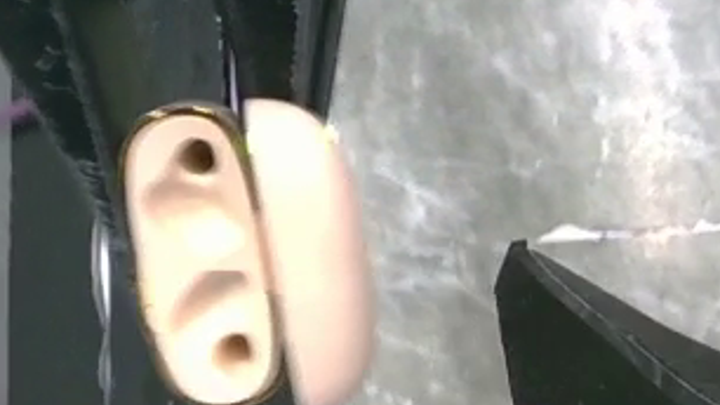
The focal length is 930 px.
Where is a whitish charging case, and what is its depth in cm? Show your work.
Location: (252, 262)
Endpoints: (232, 116), (268, 394)
Size in pixels = sqrt((268 - 232)**2 + (394 - 116)**2) = 280 px
True size ~ 4.9 cm
Depth = focal length * true size / size in pixels = 930 * 4.9 / 280 = 16.3 cm
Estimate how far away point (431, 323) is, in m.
0.416
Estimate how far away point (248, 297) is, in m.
0.161
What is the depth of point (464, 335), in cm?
41.1
